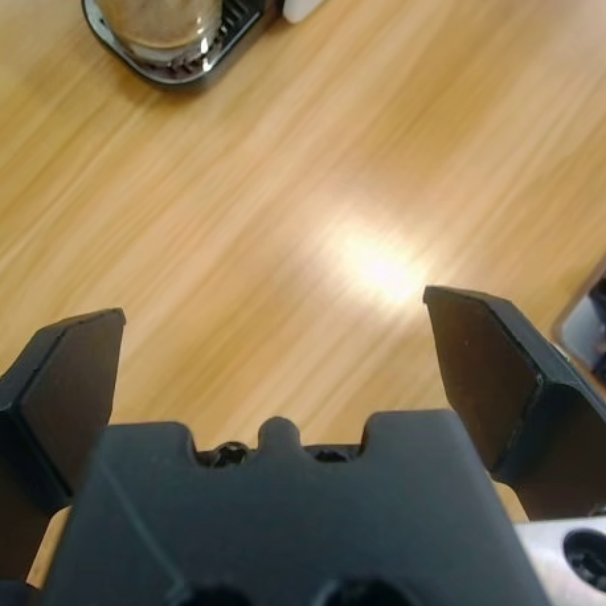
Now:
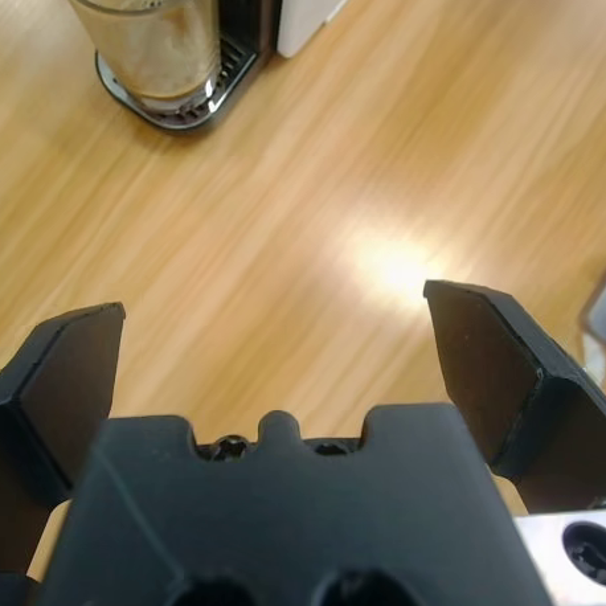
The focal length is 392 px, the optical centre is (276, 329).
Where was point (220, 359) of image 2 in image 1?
[193, 338]
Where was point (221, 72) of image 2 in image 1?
[220, 27]
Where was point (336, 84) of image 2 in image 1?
[341, 59]
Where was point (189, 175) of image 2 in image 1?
[176, 137]
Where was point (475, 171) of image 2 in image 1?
[471, 170]
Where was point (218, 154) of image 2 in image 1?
[210, 118]
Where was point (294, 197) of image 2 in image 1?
[286, 175]
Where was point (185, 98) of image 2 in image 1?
[180, 50]
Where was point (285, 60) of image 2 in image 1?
[289, 25]
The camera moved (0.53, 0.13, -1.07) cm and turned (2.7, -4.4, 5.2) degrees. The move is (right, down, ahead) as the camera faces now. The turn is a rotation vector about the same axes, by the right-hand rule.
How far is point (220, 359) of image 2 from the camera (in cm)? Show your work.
Match in image 1: (193, 338)
Lens distortion: small
Corrected for the turn = (193, 338) rotated by (-2.7, 4.4, -5.2) degrees = (226, 362)
Disparity in x = 226 - 220 = 6 px, too small to triangulate
Estimated depth: about 26.6 cm
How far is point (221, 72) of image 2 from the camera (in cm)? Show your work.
Match in image 1: (220, 27)
Lens distortion: small
Corrected for the turn = (220, 27) rotated by (-2.7, 4.4, -5.2) degrees = (227, 63)
Disparity in y = 63 - 72 = -9 px, too small to triangulate
Estimated depth: about 24.4 cm
